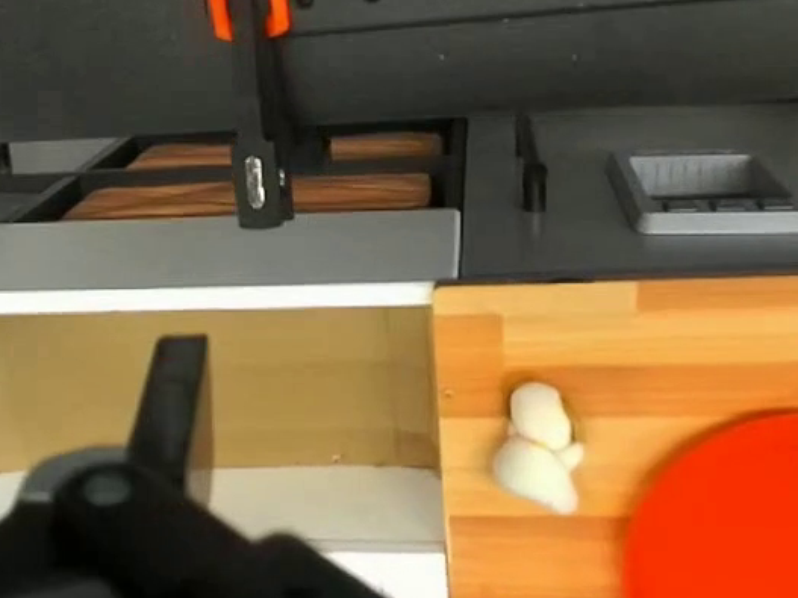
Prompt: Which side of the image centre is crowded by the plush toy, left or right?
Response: Right.

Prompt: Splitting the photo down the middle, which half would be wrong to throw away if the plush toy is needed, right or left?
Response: Right.

